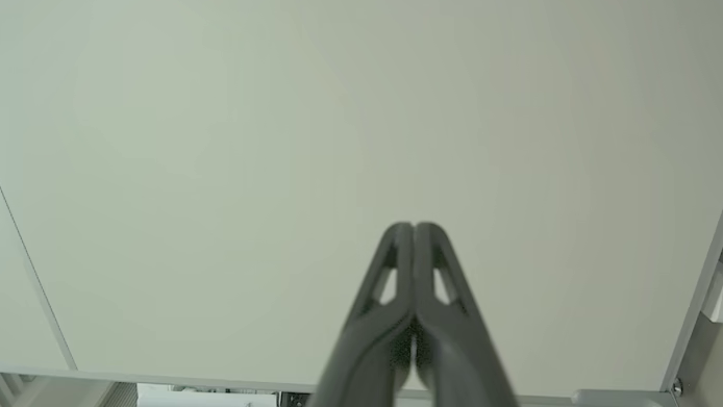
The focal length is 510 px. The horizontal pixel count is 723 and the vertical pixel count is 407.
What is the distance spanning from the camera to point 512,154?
72.9cm

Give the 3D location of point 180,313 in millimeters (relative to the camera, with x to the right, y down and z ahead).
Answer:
(-330, 203, 969)

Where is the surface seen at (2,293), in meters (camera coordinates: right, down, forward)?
(-0.662, 0.166, 0.996)

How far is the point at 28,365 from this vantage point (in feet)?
3.50

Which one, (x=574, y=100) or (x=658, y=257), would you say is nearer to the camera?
(x=574, y=100)

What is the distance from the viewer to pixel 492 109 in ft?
2.30

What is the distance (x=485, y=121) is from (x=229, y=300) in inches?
21.76

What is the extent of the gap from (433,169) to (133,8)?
1.506 feet

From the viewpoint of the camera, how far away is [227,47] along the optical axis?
71.3cm

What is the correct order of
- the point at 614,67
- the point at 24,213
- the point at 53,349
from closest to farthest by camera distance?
the point at 614,67 → the point at 24,213 → the point at 53,349

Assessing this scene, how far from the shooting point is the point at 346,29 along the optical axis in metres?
0.68

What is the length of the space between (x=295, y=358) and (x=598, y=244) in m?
0.60

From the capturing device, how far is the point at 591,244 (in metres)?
0.79

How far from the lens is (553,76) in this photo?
0.67 meters

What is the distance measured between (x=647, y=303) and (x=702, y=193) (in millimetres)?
221

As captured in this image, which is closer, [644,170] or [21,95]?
[644,170]

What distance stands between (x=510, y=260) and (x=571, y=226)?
0.11m

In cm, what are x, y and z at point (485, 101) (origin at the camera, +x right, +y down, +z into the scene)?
(17.3, -14.3, 69.8)

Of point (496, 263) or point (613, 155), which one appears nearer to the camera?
point (613, 155)

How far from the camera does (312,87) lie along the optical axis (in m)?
0.72

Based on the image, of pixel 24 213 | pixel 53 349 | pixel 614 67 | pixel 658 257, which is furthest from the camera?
pixel 53 349

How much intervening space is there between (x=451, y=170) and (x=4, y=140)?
68.4 cm

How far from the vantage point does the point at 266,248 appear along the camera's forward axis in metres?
0.87
